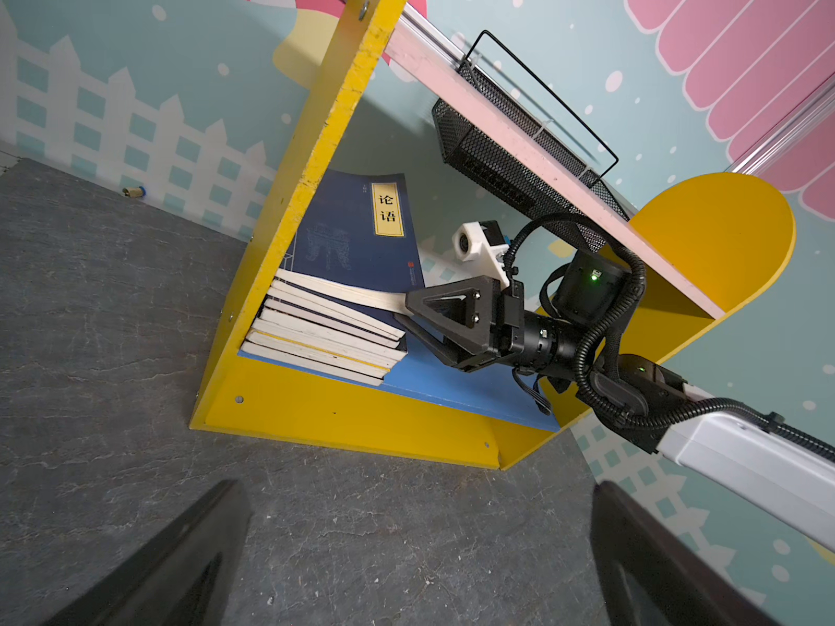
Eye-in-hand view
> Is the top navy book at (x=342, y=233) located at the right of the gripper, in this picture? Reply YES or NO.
NO.
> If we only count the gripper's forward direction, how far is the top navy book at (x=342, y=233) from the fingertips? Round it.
30 cm.
